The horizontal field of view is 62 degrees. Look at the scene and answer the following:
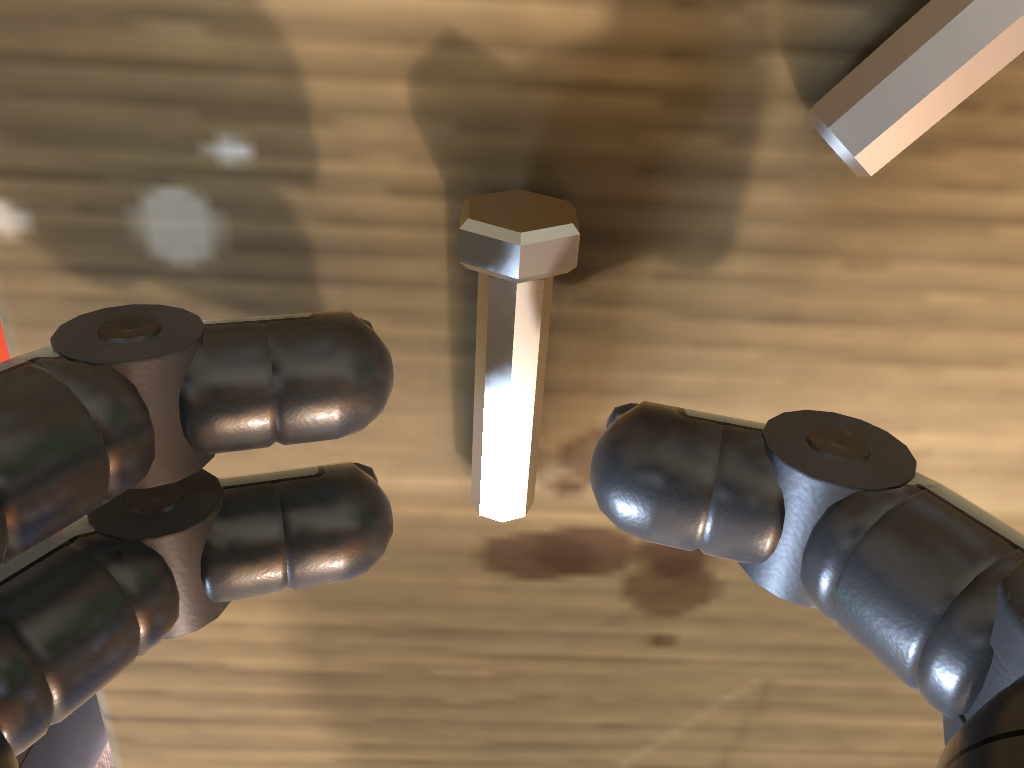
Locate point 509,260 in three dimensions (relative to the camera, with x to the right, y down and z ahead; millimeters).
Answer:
(0, -16, 107)

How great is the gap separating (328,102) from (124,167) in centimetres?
3.1

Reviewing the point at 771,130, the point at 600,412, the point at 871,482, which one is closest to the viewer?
the point at 871,482

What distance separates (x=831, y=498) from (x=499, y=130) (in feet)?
0.212

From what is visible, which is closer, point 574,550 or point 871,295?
point 871,295

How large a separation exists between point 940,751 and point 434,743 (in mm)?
107

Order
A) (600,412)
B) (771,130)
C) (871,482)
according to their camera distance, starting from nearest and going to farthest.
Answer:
(871,482)
(771,130)
(600,412)

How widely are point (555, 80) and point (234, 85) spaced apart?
0.142 feet

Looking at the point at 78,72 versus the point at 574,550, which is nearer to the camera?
the point at 78,72

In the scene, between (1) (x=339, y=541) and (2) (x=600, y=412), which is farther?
(2) (x=600, y=412)

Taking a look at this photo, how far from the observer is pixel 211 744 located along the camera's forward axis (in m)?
0.175

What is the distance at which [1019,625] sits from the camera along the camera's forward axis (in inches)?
3.03

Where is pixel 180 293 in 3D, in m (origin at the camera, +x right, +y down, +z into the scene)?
(-0.050, -0.014, 0.128)

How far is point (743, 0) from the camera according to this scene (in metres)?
0.109

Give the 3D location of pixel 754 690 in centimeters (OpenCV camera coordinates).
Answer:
(4.9, 6.2, 16.9)

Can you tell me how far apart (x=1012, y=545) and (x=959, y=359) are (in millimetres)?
55

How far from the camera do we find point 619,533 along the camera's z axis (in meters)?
0.150

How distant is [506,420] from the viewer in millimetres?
125

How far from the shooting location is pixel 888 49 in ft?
0.341

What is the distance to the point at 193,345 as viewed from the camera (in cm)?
9.3

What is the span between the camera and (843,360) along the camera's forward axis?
0.441 ft

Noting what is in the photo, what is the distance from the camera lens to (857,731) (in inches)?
6.91

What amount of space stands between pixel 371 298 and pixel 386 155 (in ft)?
0.072
